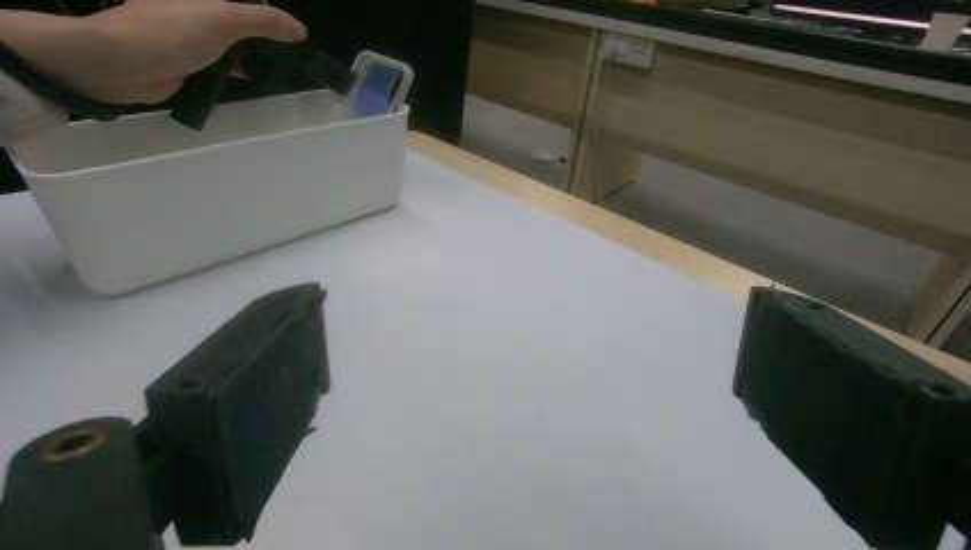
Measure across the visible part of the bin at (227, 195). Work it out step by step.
Physical span ≈ 26.0 cm
Edge pixels: (41, 211), (403, 141)
Span in pixels = √((403 - 41)² + (211 - 141)²) = 369 px
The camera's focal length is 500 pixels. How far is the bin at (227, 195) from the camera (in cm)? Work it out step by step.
Distance = focal length × physical span / span in pixels = 500 × 26.0 / 369 = 35.2 cm
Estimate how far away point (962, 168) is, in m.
1.263
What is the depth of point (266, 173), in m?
0.372
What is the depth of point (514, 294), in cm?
38.6
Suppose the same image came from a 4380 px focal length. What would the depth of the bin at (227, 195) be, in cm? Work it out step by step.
Distance = focal length × physical span / span in pixels = 4380 × 26.0 / 369 = 308.6 cm
